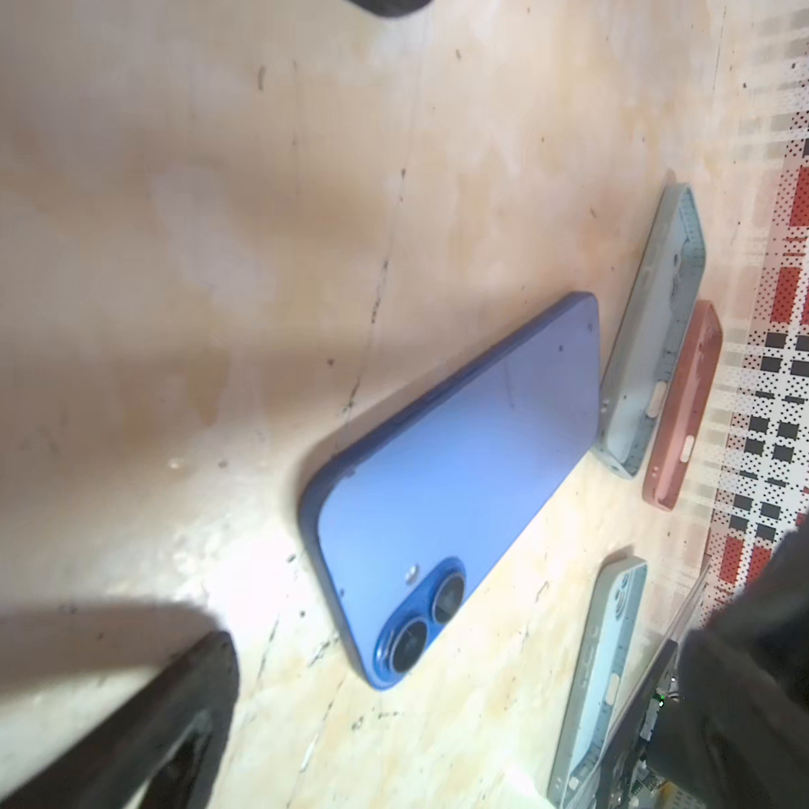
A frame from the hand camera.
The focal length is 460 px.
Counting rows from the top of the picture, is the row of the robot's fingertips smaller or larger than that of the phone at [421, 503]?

Larger.

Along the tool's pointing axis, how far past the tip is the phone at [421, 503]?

About 41 mm.

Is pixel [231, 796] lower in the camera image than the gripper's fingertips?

Yes.

